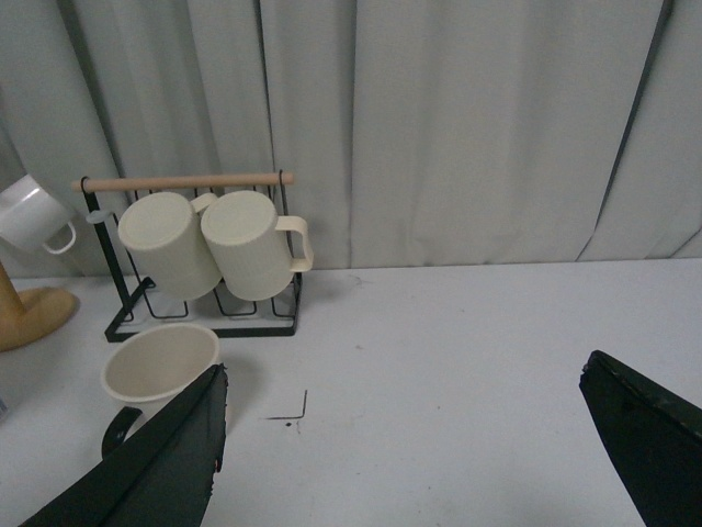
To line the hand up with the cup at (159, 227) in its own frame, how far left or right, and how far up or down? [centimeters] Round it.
Go 19 cm left and 10 cm down.
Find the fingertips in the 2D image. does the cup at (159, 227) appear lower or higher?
The cup at (159, 227) is higher in the 2D image.
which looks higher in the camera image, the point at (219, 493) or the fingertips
In the camera image, the fingertips appear higher than the point at (219, 493).
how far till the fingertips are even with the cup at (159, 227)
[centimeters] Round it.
Roughly 30 cm.
